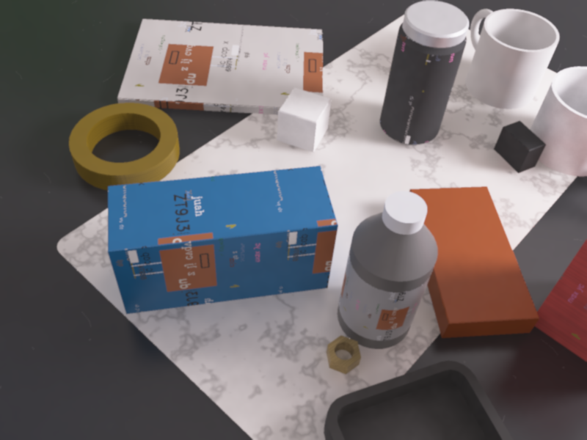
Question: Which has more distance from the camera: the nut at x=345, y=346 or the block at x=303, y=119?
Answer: the block

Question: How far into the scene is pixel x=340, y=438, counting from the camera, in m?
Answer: 0.456 m

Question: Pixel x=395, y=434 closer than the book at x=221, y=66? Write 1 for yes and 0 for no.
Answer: 1

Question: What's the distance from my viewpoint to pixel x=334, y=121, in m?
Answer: 0.718 m

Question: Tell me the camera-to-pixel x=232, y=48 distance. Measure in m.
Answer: 0.780 m

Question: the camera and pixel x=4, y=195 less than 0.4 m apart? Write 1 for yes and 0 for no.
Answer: 0

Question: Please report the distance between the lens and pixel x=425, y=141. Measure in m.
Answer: 0.691 m

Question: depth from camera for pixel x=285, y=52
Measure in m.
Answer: 0.780 m

